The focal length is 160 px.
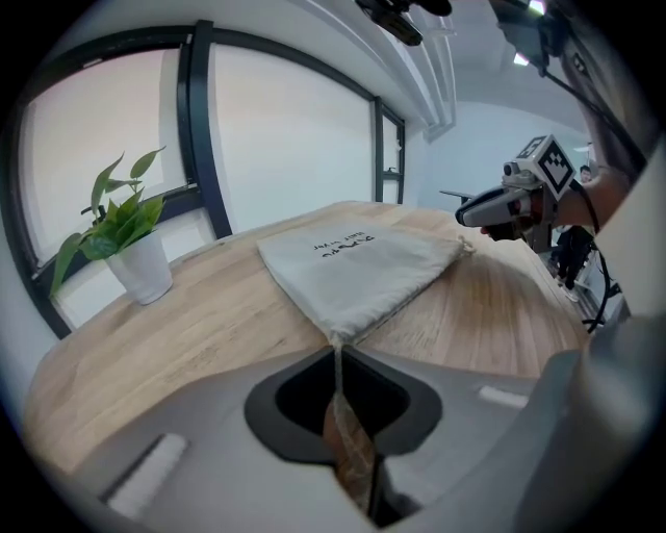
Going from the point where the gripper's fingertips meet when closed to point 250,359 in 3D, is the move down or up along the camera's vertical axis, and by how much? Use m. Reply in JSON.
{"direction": "down", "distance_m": 0.020}

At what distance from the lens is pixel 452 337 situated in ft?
0.359

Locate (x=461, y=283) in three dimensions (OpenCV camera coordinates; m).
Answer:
(0.163, 0.018, 0.166)

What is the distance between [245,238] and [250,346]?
32.7 cm

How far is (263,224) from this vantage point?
0.812m

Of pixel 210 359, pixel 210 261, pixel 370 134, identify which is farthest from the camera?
pixel 370 134

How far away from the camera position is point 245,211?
27.83 inches

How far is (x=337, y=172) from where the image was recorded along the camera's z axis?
1.122 meters

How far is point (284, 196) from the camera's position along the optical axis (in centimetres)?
85.3

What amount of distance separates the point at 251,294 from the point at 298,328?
0.281 feet

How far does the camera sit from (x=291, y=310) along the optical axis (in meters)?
0.154

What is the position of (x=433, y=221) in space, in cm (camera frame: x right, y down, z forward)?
(29.0, -13.8, 39.7)

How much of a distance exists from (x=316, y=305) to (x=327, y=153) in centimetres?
120.8

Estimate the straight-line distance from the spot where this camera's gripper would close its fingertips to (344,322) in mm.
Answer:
21

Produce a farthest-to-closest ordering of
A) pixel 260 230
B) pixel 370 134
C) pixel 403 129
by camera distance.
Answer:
pixel 403 129 > pixel 370 134 > pixel 260 230

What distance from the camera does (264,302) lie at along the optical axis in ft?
0.546

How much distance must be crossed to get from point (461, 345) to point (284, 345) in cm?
14.9

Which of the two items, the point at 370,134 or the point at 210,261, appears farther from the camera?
the point at 370,134

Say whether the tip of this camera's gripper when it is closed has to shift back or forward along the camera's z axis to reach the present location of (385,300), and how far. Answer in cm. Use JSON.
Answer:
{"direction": "forward", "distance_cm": 3.5}

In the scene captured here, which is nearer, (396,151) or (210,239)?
(210,239)

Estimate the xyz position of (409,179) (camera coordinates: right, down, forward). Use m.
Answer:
(1.158, -1.356, 2.048)

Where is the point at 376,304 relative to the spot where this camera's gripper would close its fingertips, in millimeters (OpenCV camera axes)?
(32, -20, 32)

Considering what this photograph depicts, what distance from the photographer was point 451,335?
0.111m

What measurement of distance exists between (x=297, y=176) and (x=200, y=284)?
35.25 inches

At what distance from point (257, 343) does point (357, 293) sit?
0.339ft

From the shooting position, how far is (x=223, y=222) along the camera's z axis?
58.0 cm
